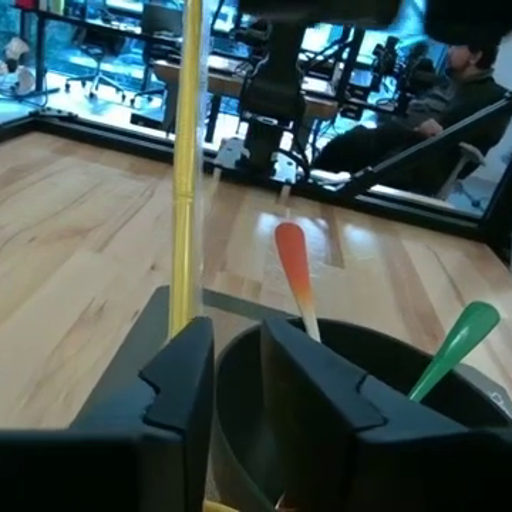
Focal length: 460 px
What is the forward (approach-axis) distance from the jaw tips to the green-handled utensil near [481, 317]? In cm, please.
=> 12.7 cm
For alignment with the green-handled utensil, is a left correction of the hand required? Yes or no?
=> No
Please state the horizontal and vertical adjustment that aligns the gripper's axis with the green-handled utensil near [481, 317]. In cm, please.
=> 14.3 cm to the right; 5.8 cm down
